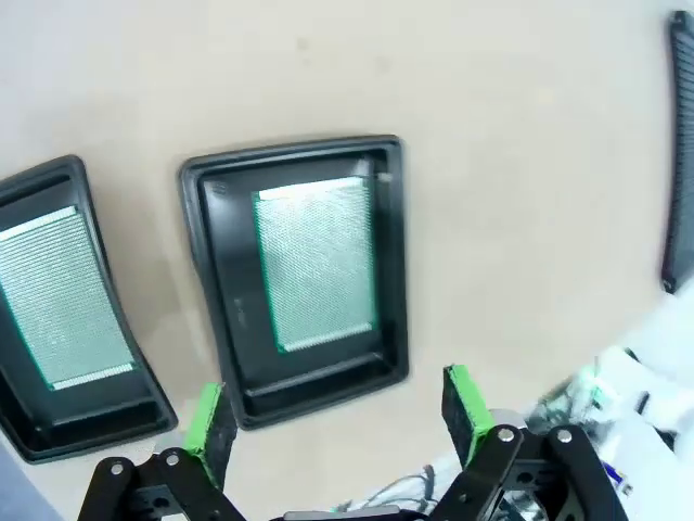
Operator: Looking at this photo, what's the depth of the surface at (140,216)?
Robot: about 22.0 cm
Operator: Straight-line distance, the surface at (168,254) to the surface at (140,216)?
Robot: about 3.1 cm
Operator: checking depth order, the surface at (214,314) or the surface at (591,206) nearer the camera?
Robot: the surface at (214,314)
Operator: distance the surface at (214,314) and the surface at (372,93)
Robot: about 18.3 cm
